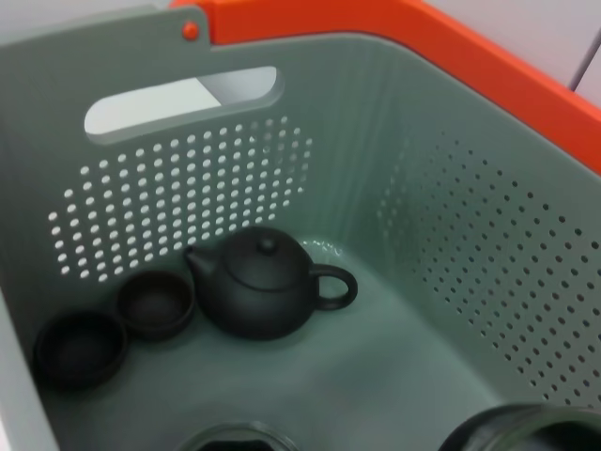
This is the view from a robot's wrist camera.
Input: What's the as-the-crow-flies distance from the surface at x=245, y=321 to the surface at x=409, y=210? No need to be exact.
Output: Straight line: 130 millimetres.
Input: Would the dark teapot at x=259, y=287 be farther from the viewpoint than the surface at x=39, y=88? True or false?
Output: True
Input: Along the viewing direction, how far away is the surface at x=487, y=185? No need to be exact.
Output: It's roughly 323 millimetres from the lens.
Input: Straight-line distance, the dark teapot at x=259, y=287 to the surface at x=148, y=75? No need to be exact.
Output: Just about 136 millimetres.
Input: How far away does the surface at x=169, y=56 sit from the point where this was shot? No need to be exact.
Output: Somewhere near 285 millimetres.
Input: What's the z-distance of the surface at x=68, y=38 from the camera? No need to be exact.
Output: Close to 248 millimetres.
